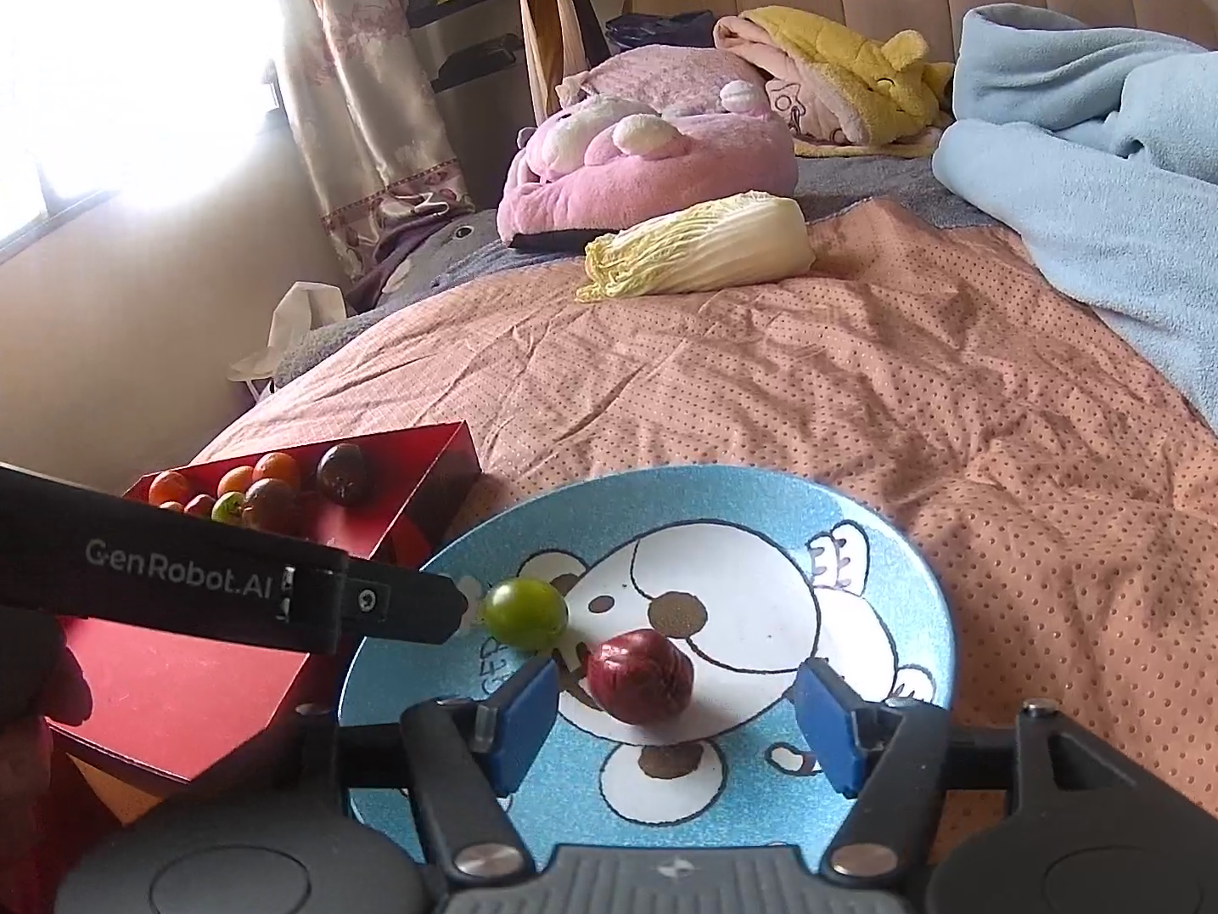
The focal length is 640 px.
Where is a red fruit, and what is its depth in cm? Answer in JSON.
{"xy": [639, 676], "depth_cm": 18.8}
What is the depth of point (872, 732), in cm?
9.1
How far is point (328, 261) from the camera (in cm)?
143.9
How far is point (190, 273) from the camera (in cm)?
107.2
